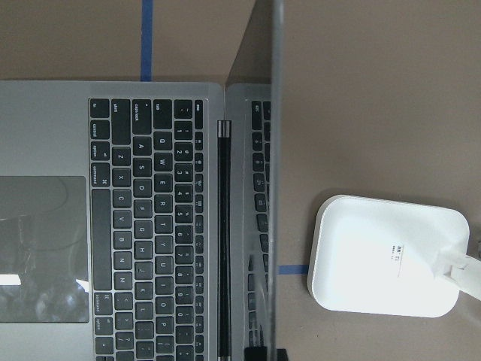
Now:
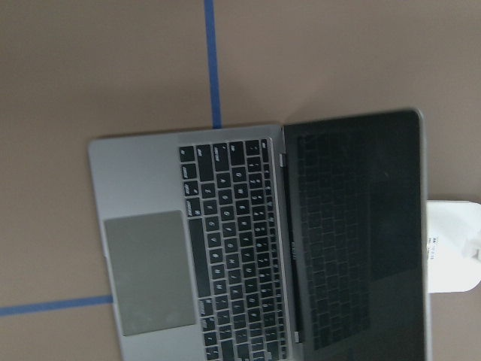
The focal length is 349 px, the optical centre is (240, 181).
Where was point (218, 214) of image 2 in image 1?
[131, 188]
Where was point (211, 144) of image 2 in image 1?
[131, 99]
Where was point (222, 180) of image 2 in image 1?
[141, 146]
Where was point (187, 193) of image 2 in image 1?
[94, 157]
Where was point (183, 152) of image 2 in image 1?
[94, 105]
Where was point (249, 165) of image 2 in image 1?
[176, 130]
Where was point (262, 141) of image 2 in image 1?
[197, 103]
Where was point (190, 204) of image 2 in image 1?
[96, 170]
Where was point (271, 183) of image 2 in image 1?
[203, 157]
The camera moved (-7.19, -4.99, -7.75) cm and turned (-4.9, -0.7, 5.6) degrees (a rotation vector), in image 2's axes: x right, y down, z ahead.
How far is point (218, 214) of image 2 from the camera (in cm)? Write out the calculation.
In image 1: (131, 188)
Lens distortion: small
With the camera's turn undone = (131, 188) rotated by (4.9, 0.7, -5.6) degrees = (135, 169)
Parallax in x = 135 - 218 = -83 px
Pixels from centre = 135 - 240 = -105 px
Depth = (focal length * move right - pixels from centre * move ahead) / parallax = (349 * (-7.19) - (-105) * (-7.75)) / (-83) = (-2509.31 - 813.75) / (-83) = -3323.06 / (-83) = 40.0 cm
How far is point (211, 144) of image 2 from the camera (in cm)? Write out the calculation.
In image 1: (131, 99)
Lens distortion: small
With the camera's turn undone = (131, 99) rotated by (4.9, 0.7, -5.6) degrees = (124, 78)
Parallax in x = 124 - 211 = -87 px
Pixels from centre = 124 - 240 = -116 px
Depth = (focal length * move right - pixels from centre * move ahead) / parallax = (349 * (-7.19) - (-116) * (-7.75)) / (-87) = (-2509.31 - 899) / (-87) = -3408.31 / (-87) = 39.2 cm
